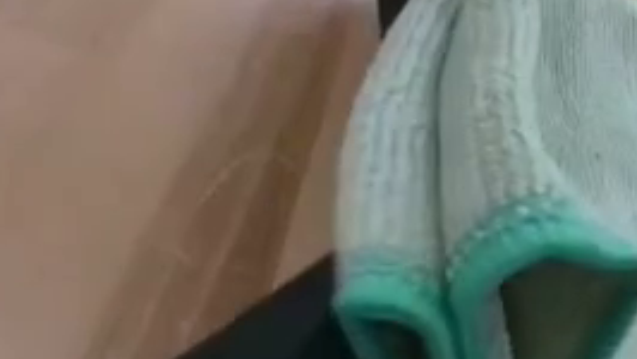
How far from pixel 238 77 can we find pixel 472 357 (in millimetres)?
104

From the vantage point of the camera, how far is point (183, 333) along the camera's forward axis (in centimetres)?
13.5

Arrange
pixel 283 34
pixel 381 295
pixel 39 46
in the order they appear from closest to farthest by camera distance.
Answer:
pixel 381 295 → pixel 39 46 → pixel 283 34

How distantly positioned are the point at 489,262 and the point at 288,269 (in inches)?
2.78

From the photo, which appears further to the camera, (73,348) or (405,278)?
(73,348)

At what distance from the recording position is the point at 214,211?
0.502 feet

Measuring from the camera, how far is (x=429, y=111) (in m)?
0.103

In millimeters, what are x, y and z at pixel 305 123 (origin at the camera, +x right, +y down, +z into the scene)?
(-2, -13, 178)

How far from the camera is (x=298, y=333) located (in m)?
0.079

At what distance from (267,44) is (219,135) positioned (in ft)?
0.114

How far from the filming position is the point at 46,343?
4.95 inches

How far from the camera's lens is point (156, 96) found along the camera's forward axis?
0.545 ft

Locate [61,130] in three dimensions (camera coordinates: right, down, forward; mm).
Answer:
(-47, -9, 152)

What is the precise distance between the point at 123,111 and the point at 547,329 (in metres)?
0.095

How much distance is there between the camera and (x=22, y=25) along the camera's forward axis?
0.545 feet

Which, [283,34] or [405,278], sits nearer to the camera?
[405,278]

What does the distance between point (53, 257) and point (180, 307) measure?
22 millimetres

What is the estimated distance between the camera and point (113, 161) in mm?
152

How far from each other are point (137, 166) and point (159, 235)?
1.6cm

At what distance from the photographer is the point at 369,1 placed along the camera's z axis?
22.1cm

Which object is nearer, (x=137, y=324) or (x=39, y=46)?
(x=137, y=324)

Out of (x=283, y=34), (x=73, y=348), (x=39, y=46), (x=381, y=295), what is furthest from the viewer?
(x=283, y=34)

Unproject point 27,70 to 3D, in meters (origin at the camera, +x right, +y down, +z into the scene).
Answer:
(-0.056, -0.021, 0.159)
